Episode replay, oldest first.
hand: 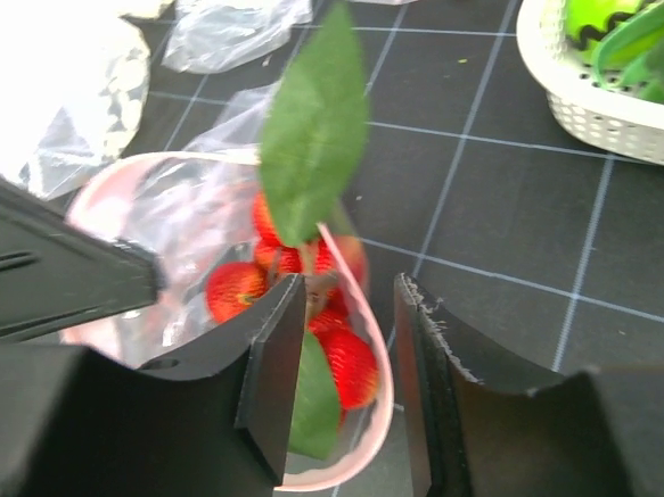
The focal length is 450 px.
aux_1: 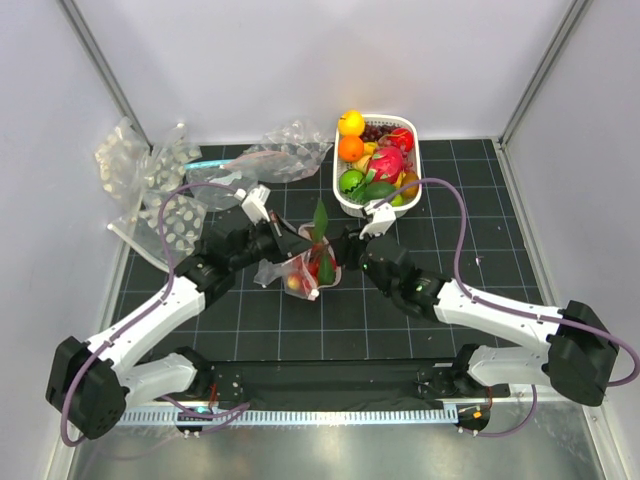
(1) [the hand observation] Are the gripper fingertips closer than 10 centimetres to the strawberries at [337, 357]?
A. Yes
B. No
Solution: A
